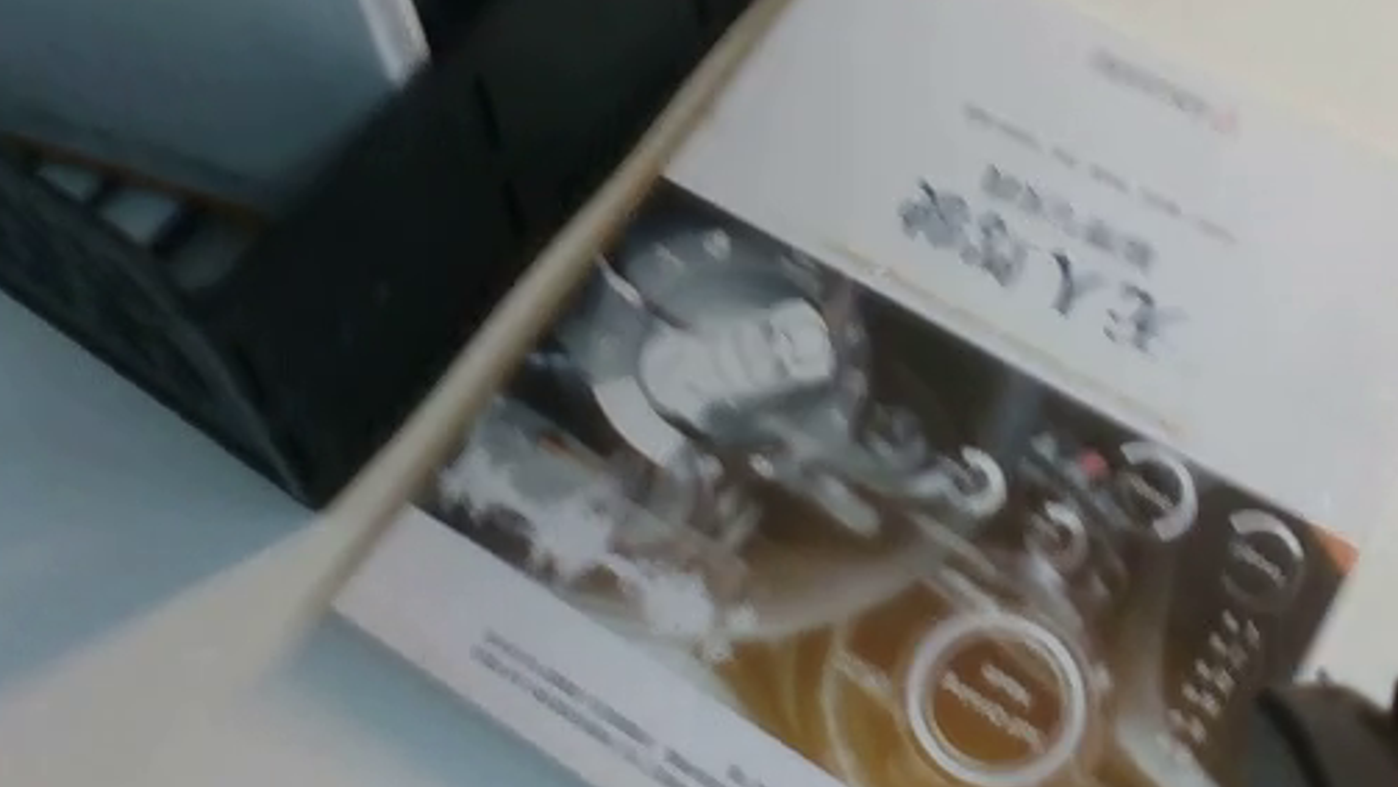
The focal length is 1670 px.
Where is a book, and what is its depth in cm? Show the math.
Location: (910, 507)
Opposite edges: (634, 213), (1293, 672)
Apparent span = √((1293 − 634)² + (672 − 213)²) = 803 px
Real span ≈ 18.6 cm
Depth = focal length × real span ÷ apparent span = 1670 × 18.6 ÷ 803 = 38.7 cm
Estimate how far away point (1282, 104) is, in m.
0.429
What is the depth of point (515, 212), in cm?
40.9
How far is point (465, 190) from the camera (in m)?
0.384
